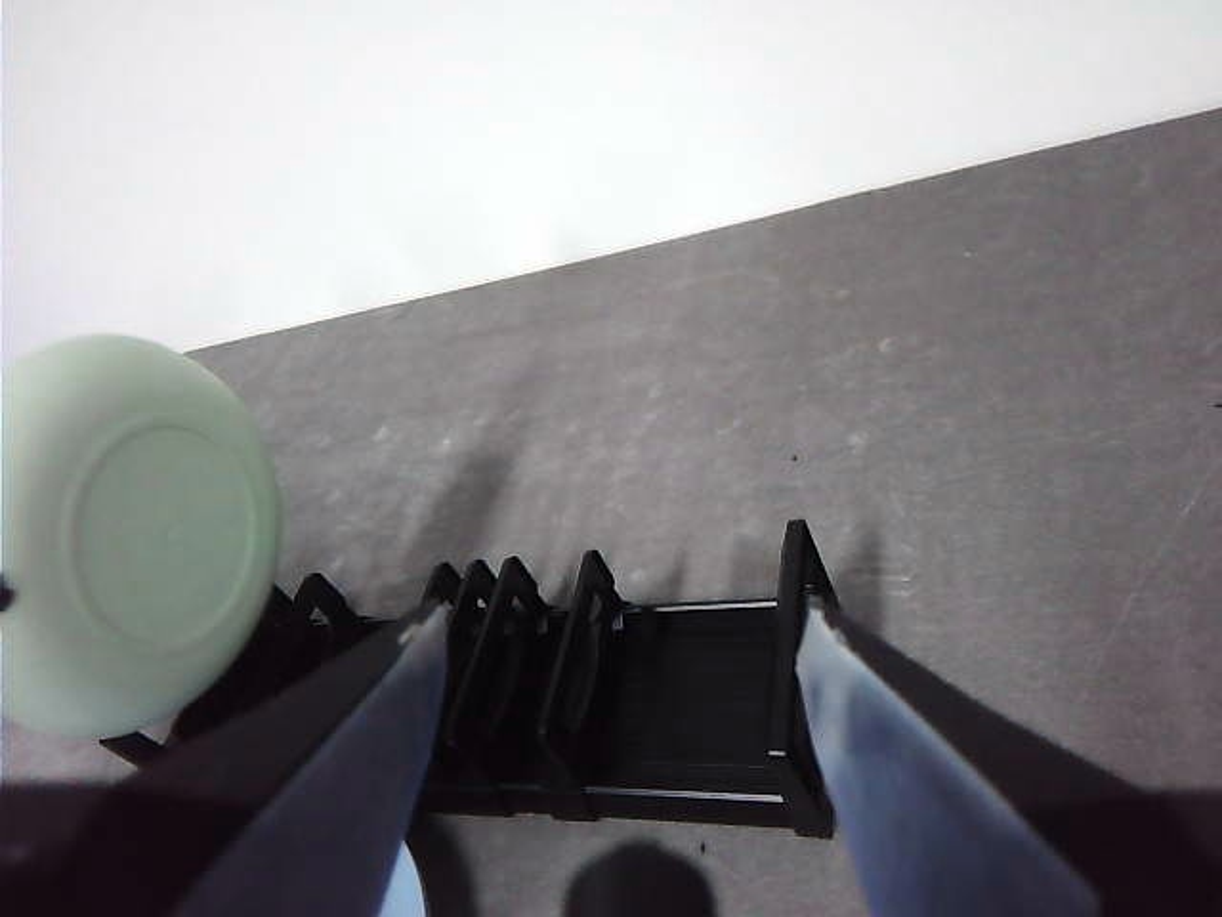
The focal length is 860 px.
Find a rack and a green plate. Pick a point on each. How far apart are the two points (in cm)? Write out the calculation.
Rack: at (686, 707), depth: about 44.7 cm
Green plate: at (132, 528), depth: about 37.7 cm
Difference across the image: about 26.6 cm
Depth difference = 44.7 - 37.7 = 7.0 cm
Straight-line distance = sqrt(difference across the image^2 + depth difference^2) = sqrt(26.6^2 + 7.0^2) = 27.5 cm
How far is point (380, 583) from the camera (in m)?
0.62
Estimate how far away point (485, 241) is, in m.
0.83
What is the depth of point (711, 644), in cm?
46.7
